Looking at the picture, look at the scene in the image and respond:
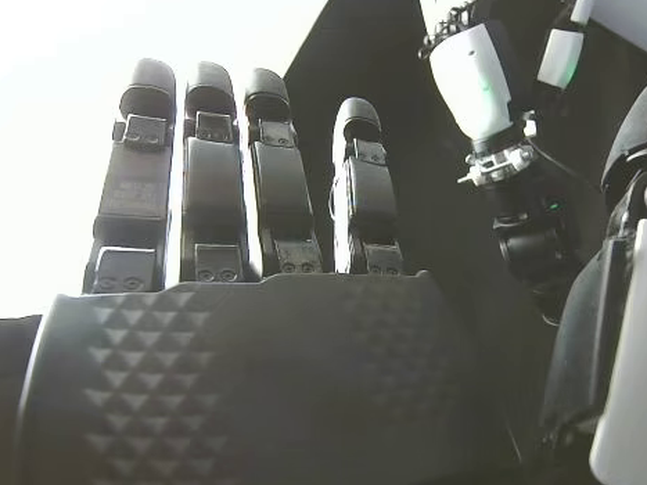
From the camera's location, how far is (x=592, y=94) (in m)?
0.69

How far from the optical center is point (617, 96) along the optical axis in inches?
26.69

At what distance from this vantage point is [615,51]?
66.7 centimetres

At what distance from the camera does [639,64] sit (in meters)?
0.66

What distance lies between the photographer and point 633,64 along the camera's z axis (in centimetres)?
66.3
